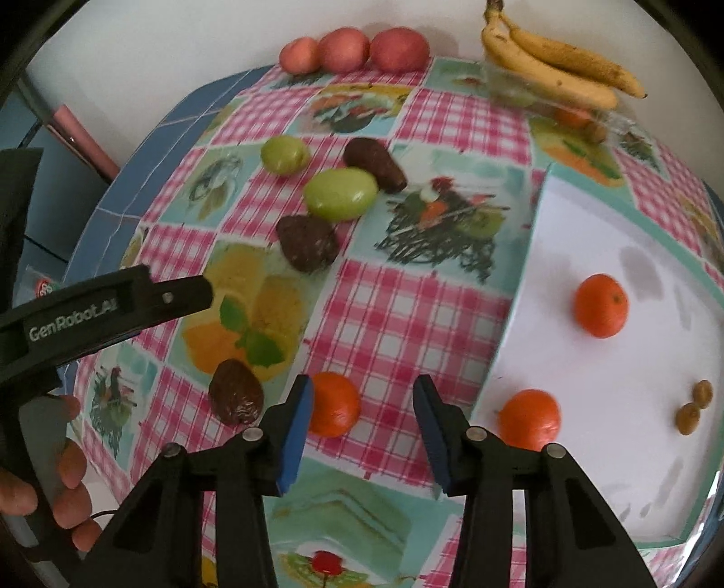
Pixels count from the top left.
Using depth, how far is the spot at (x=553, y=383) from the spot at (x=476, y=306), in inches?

2.7

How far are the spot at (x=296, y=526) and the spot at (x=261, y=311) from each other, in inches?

5.9

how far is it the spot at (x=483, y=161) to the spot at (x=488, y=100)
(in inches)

5.0

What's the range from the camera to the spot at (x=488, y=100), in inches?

8.7

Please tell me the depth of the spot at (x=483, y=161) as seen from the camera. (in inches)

7.5

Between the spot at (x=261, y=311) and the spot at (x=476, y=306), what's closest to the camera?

spot at (x=476, y=306)

